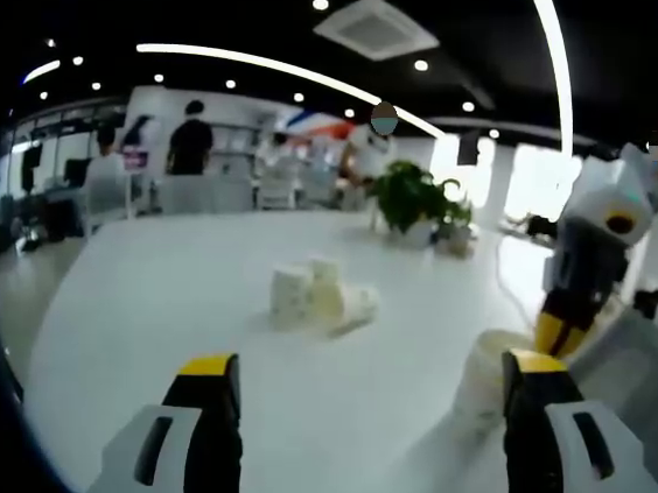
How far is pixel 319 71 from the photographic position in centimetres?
360.7

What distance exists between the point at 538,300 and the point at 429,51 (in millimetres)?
3323

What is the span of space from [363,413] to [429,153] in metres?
6.071

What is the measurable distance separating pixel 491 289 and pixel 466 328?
256 mm

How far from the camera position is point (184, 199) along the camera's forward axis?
0.935 m

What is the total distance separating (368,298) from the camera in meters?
0.351

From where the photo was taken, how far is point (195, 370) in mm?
87

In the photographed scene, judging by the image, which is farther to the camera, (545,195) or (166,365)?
(545,195)

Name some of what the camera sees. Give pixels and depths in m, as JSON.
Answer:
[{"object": "white table", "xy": [176, 302], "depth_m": 0.343}]

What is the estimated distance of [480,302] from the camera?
18.10 inches

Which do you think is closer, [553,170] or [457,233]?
[457,233]

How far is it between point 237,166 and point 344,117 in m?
2.917

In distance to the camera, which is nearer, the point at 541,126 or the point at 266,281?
the point at 266,281

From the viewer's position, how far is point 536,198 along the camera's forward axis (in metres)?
3.480

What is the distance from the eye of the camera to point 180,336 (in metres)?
0.273

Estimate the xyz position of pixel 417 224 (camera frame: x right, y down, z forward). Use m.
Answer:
(0.303, -0.078, 0.822)

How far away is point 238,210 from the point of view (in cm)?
110.2

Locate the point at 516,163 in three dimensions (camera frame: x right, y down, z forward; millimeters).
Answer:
(3677, -1720, 3745)
